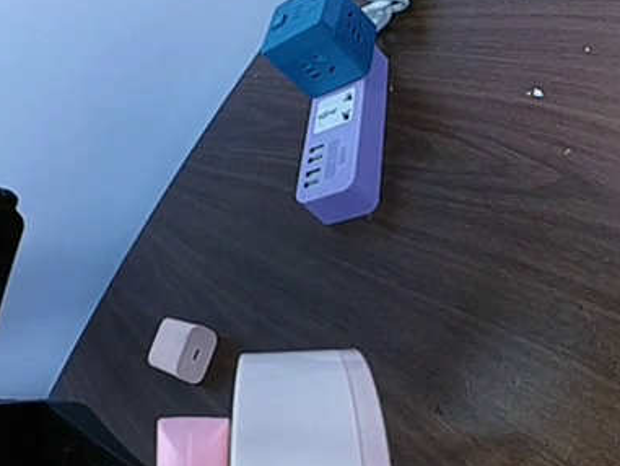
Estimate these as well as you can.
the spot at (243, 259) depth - 438 millimeters
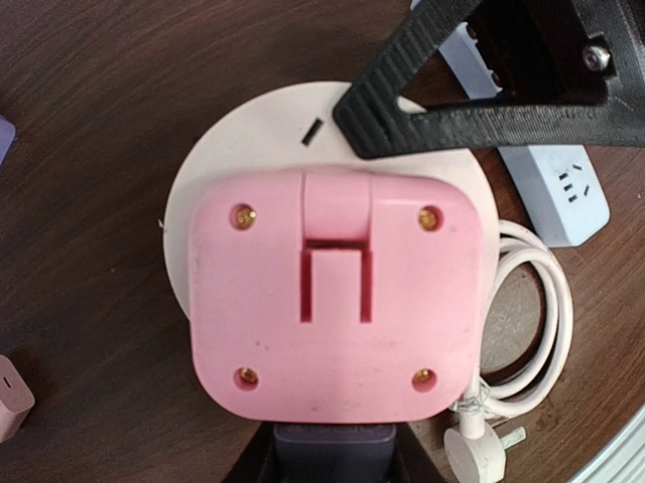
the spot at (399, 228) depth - 68 millimeters
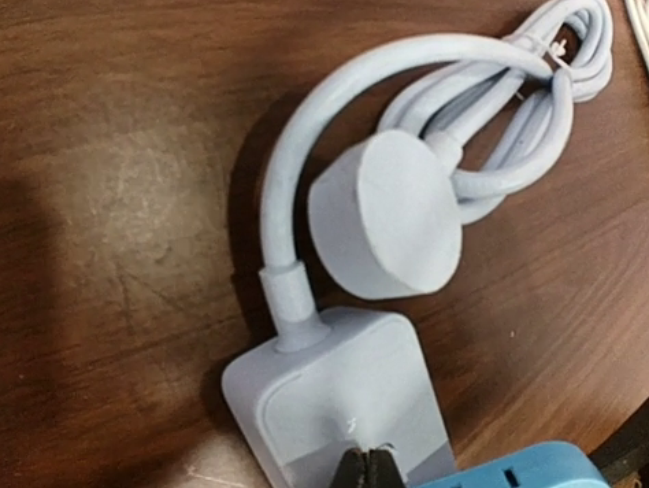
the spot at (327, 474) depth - 93 millimeters
